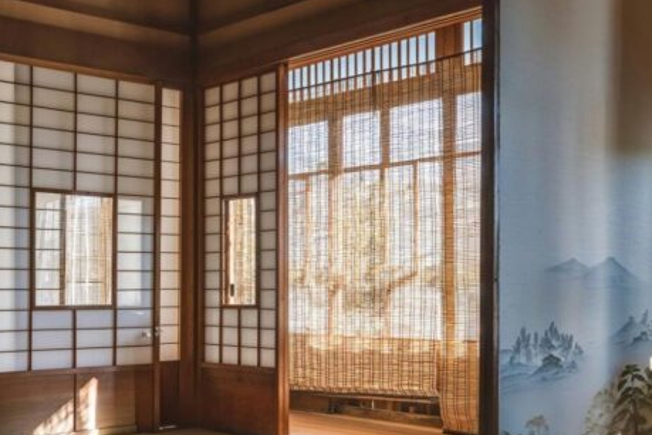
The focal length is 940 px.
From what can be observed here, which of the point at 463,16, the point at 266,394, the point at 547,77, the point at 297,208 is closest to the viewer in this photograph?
the point at 547,77

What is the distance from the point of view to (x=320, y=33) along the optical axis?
586cm

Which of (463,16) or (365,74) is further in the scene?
(365,74)

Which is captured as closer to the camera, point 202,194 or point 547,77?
point 547,77

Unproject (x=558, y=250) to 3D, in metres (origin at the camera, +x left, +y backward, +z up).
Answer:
(-0.87, -3.47, -0.13)

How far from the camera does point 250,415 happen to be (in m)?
6.18

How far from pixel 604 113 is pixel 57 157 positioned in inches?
151

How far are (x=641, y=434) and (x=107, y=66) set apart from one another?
14.1 feet

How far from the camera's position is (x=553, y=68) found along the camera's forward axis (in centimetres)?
350

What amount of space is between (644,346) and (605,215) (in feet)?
1.96

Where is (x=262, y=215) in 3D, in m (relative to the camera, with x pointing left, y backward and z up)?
(0.42, -6.28, 0.01)

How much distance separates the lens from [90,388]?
20.3 ft

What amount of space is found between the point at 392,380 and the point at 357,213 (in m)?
1.21

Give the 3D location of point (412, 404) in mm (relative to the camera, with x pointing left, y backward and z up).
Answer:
(-622, -6637, -1340)

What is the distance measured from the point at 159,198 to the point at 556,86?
12.4 feet

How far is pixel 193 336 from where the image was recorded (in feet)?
21.9

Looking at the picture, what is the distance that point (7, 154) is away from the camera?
605 cm

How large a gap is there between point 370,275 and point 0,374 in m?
2.48

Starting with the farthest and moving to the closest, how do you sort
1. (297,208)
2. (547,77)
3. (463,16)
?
(297,208)
(463,16)
(547,77)

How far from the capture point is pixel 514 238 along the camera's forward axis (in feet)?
10.8

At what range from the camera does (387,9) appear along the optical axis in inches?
214

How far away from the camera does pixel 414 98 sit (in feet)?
20.9
